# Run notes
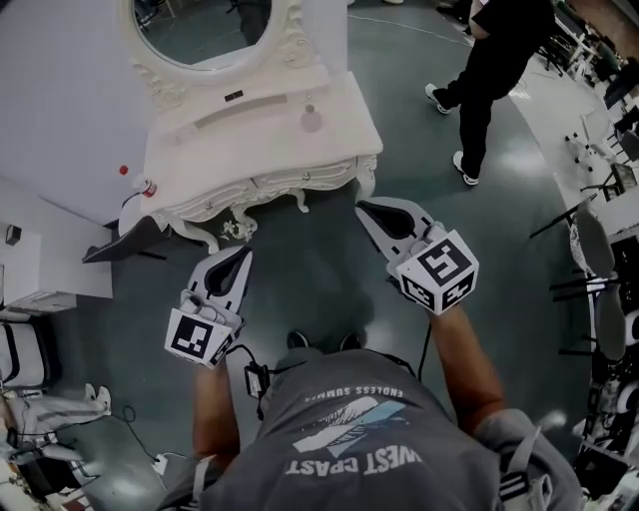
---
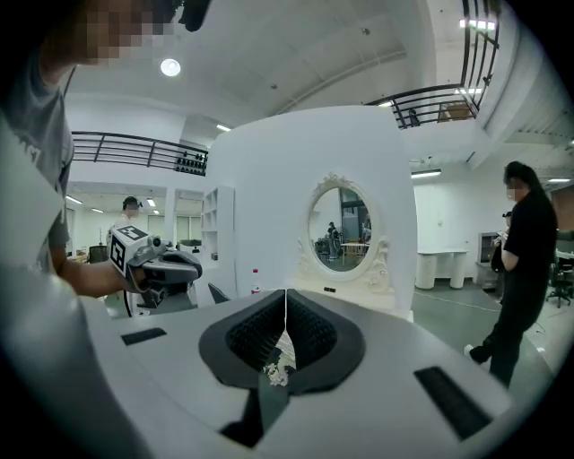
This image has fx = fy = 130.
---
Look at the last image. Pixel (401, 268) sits 0.6 m from the camera.
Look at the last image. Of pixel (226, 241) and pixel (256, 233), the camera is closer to pixel (256, 233).
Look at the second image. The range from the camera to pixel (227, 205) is 1.8 m.
